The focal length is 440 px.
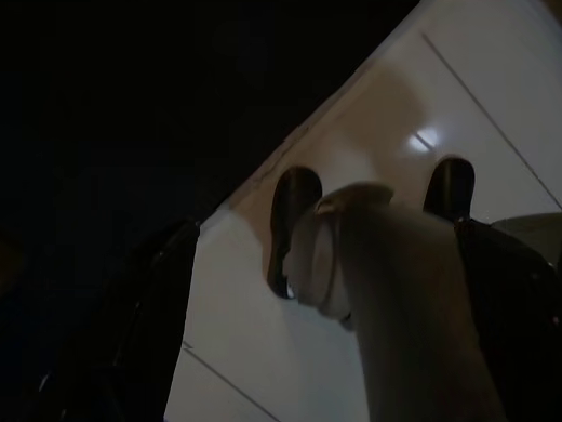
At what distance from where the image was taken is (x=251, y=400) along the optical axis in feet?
2.365

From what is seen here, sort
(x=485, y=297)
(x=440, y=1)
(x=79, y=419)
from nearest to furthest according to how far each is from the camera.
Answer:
1. (x=79, y=419)
2. (x=485, y=297)
3. (x=440, y=1)

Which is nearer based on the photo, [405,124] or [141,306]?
[141,306]

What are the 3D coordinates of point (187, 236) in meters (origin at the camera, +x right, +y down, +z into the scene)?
(-0.022, 0.006, 0.106)

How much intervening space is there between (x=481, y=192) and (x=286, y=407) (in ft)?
1.549

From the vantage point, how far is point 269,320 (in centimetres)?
69.8

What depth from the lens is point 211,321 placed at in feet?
2.253

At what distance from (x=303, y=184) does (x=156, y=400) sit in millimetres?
556

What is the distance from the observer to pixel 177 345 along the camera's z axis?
0.321ft

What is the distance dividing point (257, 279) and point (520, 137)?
0.475m

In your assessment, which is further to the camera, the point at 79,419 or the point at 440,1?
the point at 440,1

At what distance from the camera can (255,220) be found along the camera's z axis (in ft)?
2.182

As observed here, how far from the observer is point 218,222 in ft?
2.160

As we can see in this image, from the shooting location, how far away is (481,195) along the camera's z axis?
0.698 m

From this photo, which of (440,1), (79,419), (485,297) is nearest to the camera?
(79,419)

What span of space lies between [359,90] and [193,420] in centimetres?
57.5

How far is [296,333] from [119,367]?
66.1cm

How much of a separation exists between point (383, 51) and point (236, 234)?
34.8 centimetres

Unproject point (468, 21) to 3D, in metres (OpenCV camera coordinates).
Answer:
(0.284, -0.287, 0.639)

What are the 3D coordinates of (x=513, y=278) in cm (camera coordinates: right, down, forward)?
(4.6, 1.3, 8.5)

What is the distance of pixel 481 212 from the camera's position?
2.310 feet

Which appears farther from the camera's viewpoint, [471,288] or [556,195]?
[556,195]

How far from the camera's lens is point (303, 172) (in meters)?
0.646
